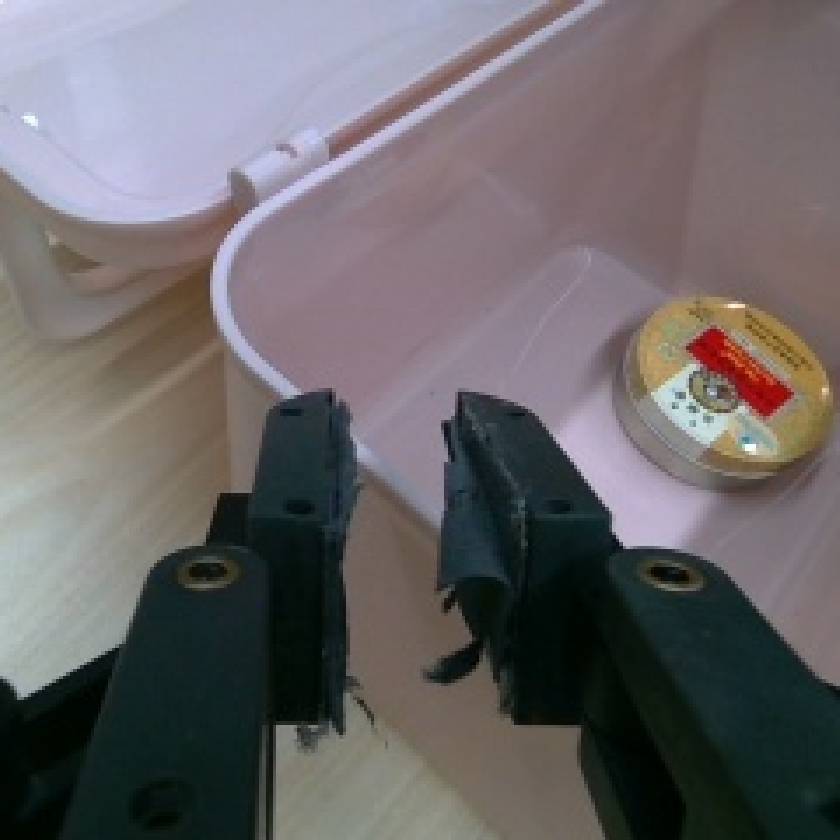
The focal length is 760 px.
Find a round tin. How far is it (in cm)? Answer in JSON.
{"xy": [722, 383], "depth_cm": 26.2}
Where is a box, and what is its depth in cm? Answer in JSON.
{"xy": [792, 155], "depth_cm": 24.6}
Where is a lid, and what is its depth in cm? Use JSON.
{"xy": [103, 99], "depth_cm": 20.0}
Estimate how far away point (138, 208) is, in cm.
15.0
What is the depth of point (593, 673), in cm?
7.6
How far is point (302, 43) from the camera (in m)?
0.22
